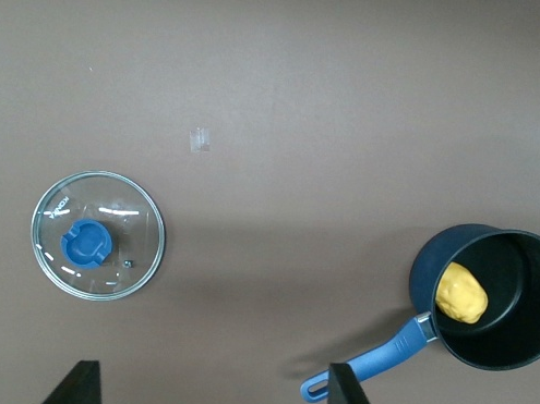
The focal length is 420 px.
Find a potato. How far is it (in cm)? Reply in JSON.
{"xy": [460, 294], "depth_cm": 51.2}
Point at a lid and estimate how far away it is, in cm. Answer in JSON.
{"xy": [97, 236], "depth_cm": 50.4}
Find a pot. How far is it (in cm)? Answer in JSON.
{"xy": [516, 313], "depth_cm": 55.6}
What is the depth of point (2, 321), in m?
0.567
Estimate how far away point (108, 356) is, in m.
0.575
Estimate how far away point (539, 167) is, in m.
0.547
